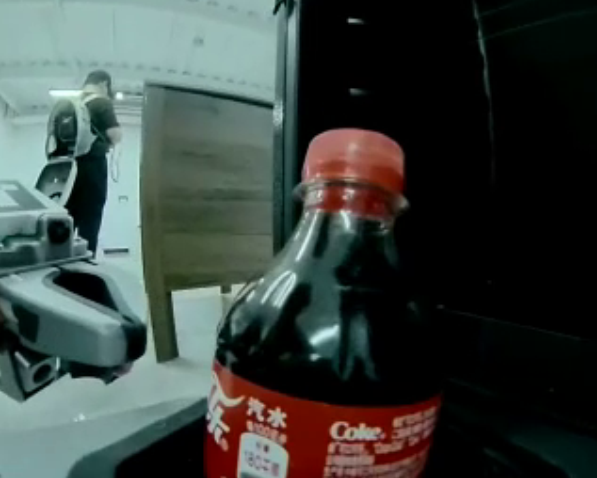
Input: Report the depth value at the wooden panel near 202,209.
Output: 756 mm
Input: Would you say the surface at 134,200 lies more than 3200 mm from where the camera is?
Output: yep
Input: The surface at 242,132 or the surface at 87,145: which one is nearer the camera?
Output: the surface at 242,132
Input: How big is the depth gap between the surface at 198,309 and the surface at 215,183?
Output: 419 mm
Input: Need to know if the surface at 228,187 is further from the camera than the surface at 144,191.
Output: yep
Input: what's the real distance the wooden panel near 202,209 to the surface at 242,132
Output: 251 mm
